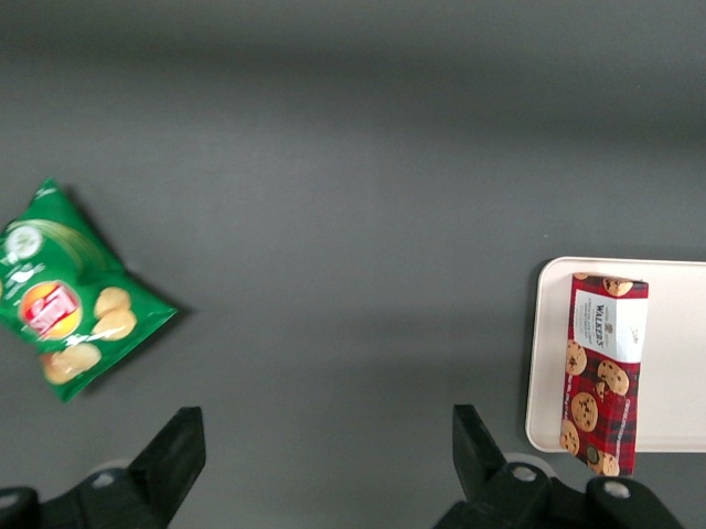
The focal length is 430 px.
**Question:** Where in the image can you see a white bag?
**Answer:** Not found

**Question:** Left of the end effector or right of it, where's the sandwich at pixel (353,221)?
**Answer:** Not in frame

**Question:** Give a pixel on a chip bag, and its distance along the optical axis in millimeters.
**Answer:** (66,298), 443 millimeters

